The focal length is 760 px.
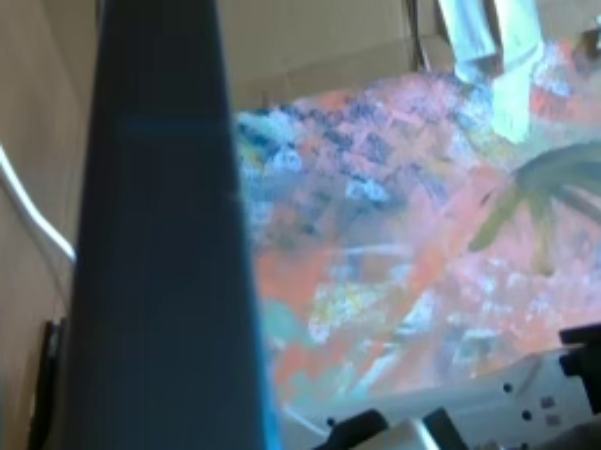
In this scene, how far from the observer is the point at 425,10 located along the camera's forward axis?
979mm

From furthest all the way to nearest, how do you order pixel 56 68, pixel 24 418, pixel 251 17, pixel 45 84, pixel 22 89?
pixel 251 17, pixel 56 68, pixel 45 84, pixel 22 89, pixel 24 418

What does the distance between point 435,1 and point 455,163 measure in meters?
0.261

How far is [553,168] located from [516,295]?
0.793 ft

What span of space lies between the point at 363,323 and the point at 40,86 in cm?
72.6

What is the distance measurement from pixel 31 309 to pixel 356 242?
67.6cm

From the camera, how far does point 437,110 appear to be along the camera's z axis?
1081 millimetres

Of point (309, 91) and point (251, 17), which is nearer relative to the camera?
point (251, 17)

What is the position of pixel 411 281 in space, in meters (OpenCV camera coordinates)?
(0.170, 0.088, 1.268)

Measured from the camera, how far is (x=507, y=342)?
138.2 centimetres

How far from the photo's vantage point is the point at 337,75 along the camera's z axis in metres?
1.000

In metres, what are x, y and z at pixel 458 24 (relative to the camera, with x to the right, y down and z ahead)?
(0.199, -0.259, 1.001)

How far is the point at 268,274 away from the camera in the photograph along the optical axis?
1213 mm

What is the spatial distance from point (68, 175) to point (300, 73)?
34.4 cm

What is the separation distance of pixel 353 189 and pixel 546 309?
0.429 metres

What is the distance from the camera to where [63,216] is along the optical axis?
75.2cm

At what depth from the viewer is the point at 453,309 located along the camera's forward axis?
1319 millimetres

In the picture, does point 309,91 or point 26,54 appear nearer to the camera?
point 26,54

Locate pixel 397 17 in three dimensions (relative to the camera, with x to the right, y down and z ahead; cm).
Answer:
(12.1, -26.5, 97.7)

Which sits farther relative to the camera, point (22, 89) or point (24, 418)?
point (22, 89)

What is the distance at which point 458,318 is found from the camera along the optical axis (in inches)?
52.40

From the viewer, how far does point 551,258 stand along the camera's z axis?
1.287 metres

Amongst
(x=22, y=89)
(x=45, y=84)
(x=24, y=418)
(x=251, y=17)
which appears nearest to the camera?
(x=24, y=418)
